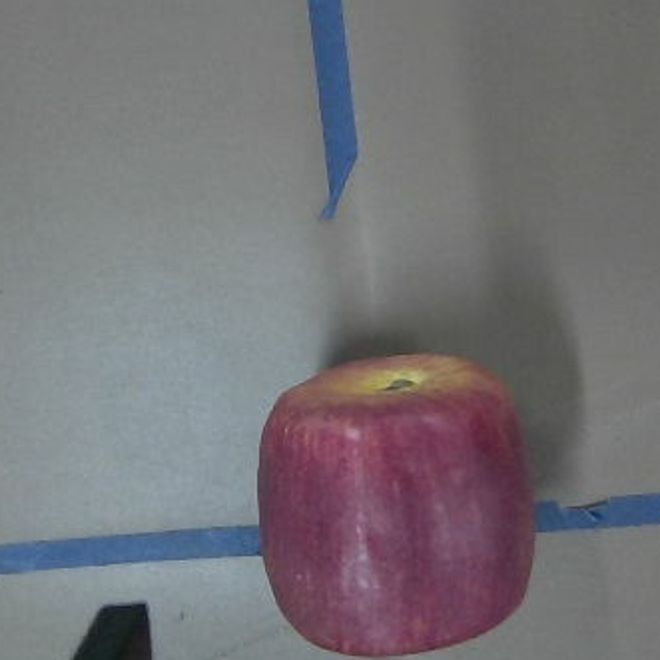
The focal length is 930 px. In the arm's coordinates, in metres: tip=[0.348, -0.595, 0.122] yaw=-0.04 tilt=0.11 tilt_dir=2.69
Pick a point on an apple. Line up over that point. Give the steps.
Apple: pixel (397, 515)
Going straight down, the gripper lands at: (436, 499)
Error right in the picture ~ -0.010 m
Error up in the picture ~ -0.003 m
Picture right, in the arm's axes = (cos(yaw), sin(yaw)) = (cos(-0.04), sin(-0.04)) = (0.999, -0.040)
Picture up, in the arm's axes = (-sin(yaw), cos(yaw)) = (0.040, 0.999)
Move = error right * picture right + error up * picture up = -0.010 * (0.999, -0.040) + (-0.003) * (0.040, 0.999) = (-0.010, -0.003) m
New position = tip + move = (0.348, -0.595) + (-0.010, -0.003) = (0.338, -0.598) m
Length of the move = sqrt((-0.010)**2 + (-0.003)**2) = 0.010 m
Lined up already (within 0.02 m)? 0.010 < 0.02, so yes
